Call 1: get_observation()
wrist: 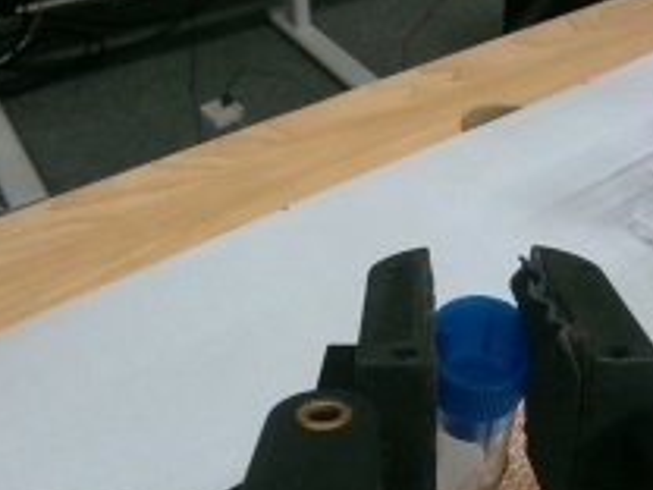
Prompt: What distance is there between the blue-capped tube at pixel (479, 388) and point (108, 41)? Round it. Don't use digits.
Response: One hundred ninety centimetres.

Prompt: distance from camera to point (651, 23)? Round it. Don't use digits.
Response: Forty-nine centimetres.

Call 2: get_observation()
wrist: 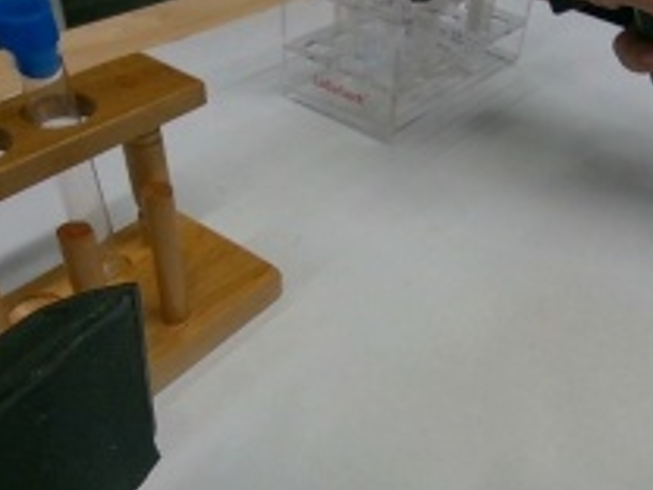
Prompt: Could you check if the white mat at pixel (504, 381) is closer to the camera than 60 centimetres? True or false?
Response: True.

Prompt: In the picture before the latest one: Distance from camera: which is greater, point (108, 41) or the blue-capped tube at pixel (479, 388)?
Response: Point (108, 41).

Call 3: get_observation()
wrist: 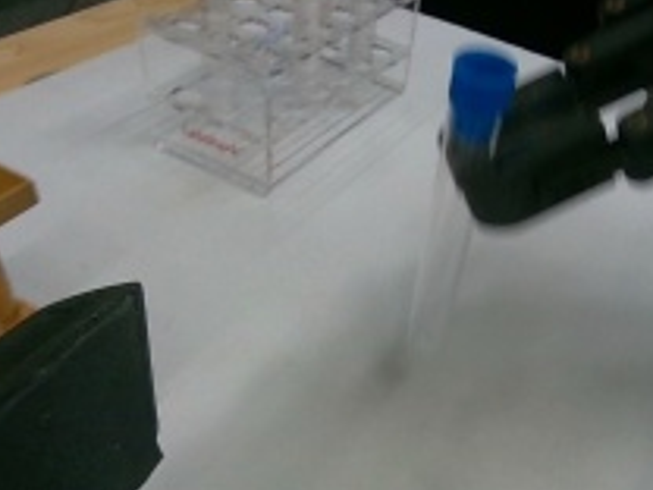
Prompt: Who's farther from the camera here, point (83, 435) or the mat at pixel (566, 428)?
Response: The mat at pixel (566, 428).

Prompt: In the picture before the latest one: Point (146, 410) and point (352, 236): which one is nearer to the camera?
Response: Point (146, 410).

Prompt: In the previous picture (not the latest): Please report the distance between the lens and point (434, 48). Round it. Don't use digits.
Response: Forty-three centimetres.

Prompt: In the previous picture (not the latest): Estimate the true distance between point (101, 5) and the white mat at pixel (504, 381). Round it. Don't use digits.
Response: Two hundred nine centimetres.

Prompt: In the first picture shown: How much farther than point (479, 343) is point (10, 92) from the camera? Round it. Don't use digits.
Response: One hundred fifty-eight centimetres.

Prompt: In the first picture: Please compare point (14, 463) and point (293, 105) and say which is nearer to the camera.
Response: Point (14, 463).

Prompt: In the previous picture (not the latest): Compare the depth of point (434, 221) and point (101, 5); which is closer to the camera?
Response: Point (434, 221).

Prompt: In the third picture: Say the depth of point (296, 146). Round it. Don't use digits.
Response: Forty-one centimetres.

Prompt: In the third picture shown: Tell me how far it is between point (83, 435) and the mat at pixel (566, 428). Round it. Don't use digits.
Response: Twenty-three centimetres.

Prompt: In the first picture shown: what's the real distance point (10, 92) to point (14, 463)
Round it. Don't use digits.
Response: One hundred sixty-one centimetres.

